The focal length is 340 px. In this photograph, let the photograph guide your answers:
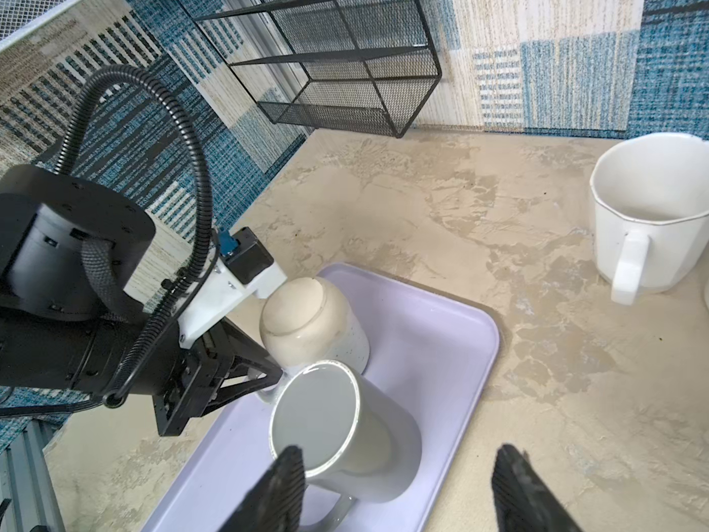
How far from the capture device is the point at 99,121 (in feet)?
1.986

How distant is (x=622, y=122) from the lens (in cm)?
39.1

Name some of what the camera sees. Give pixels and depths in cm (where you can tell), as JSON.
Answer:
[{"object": "white mug", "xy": [655, 216]}, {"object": "cream mug", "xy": [307, 318], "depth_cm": 32.1}]

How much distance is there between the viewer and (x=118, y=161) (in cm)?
63.3

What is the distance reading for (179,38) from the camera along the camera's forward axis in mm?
646

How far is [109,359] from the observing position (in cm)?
25.0

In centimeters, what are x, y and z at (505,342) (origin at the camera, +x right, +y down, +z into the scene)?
(14.8, 7.0, 31.6)

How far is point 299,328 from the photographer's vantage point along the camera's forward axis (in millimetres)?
317

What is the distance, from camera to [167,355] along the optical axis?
0.271m

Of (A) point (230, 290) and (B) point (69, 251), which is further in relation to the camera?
(A) point (230, 290)

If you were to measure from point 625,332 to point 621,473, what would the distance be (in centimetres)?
10.7

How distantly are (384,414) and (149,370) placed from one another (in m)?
0.171

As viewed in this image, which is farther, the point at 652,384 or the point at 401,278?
the point at 401,278

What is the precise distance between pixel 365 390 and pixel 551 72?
428 mm

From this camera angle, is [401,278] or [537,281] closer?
[537,281]

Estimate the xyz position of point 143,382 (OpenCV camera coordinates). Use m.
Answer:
(-0.146, 0.077, 0.263)

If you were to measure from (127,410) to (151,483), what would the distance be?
0.141 meters

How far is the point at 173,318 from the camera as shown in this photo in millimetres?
260
